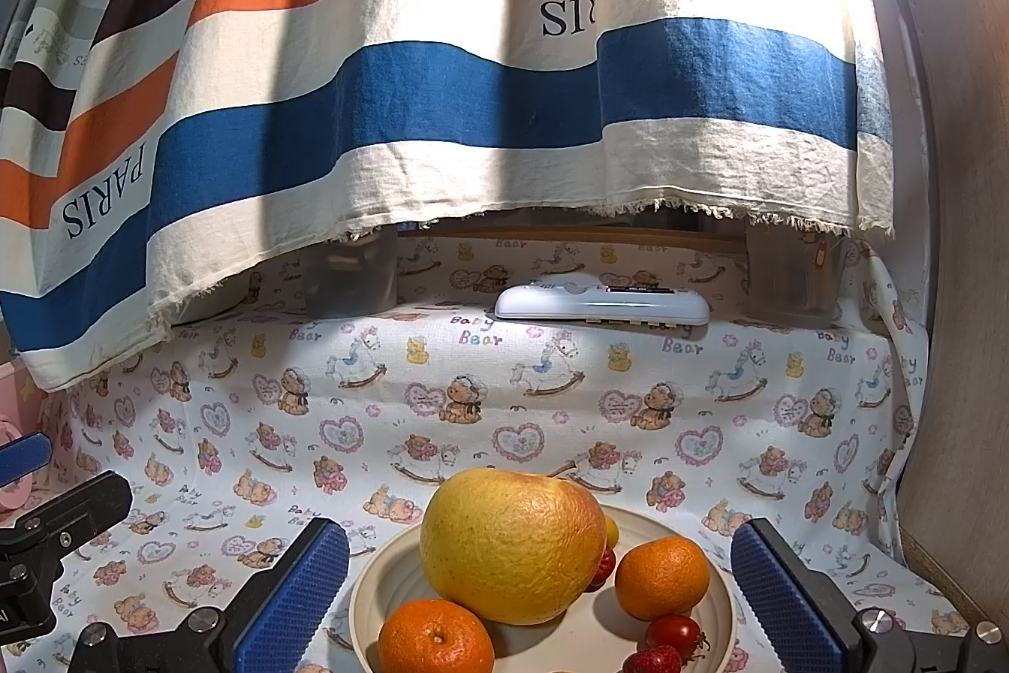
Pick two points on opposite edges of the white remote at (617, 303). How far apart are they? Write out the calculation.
Physical size ≈ 13.7 cm
Endpoints: (497, 299), (708, 307)
Apparent size = √((708 − 497)² + (307 − 299)²) = 211 px
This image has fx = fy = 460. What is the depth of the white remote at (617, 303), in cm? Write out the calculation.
Distance = focal length × physical size ÷ apparent size = 460 × 13.7 ÷ 211 = 29.9 cm
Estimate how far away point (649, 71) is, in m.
0.209
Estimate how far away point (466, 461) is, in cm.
33.3
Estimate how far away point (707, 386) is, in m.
0.300
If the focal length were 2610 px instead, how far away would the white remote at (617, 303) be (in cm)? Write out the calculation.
Distance = focal length × physical size ÷ apparent size = 2610 × 13.7 ÷ 211 = 169.5 cm
